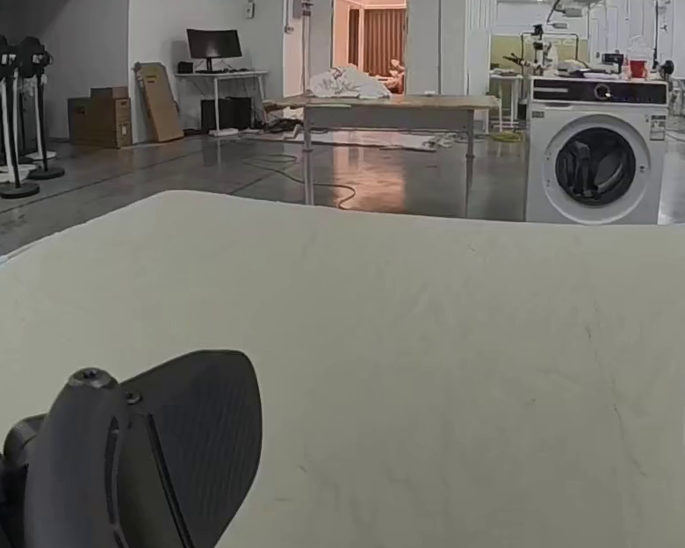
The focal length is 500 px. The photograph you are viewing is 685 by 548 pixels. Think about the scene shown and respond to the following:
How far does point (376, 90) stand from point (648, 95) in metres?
1.205

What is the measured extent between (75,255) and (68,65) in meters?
5.709

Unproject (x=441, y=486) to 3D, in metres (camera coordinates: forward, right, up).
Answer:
(0.388, 0.069, -0.177)

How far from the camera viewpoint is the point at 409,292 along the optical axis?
71.5cm

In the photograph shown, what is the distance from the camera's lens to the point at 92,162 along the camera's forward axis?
4429 mm

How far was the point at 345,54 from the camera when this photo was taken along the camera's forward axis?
7081 millimetres

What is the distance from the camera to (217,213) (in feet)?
3.458

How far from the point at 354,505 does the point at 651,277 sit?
57.7cm

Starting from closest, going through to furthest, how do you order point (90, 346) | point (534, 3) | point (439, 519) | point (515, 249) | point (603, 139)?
point (439, 519), point (90, 346), point (515, 249), point (603, 139), point (534, 3)

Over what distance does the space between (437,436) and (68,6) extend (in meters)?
6.453

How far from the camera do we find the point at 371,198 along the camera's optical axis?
3.274 m

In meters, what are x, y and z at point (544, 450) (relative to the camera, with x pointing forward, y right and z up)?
(0.404, 0.164, -0.164)

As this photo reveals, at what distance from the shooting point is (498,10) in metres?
6.941

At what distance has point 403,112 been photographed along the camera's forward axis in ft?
6.331

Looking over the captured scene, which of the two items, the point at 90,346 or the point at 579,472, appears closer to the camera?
the point at 579,472

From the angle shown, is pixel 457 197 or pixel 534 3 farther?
pixel 534 3

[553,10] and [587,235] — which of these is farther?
[553,10]

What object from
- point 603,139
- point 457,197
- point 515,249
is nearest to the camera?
point 515,249

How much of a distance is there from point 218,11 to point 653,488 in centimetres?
691.3

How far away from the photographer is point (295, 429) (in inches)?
18.24

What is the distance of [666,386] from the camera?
44.3 cm

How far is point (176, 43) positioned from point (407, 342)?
5.992 m

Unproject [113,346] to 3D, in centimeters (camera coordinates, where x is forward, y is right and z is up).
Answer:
(58.3, -27.8, -10.1)
